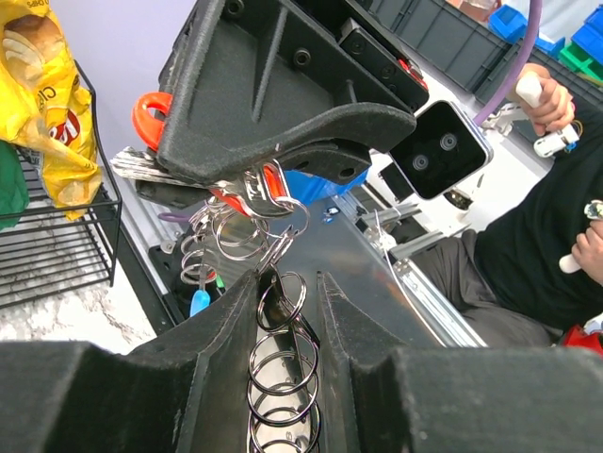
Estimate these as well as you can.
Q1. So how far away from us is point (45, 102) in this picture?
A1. About 0.388 meters.

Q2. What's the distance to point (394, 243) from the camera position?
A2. About 0.918 meters.

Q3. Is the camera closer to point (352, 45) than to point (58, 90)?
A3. Yes.

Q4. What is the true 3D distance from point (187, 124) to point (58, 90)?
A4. About 0.401 meters.

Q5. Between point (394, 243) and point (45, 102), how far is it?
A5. About 0.747 meters.

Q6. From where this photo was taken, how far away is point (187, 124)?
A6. About 0.093 meters.

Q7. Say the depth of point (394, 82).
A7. About 0.158 meters.

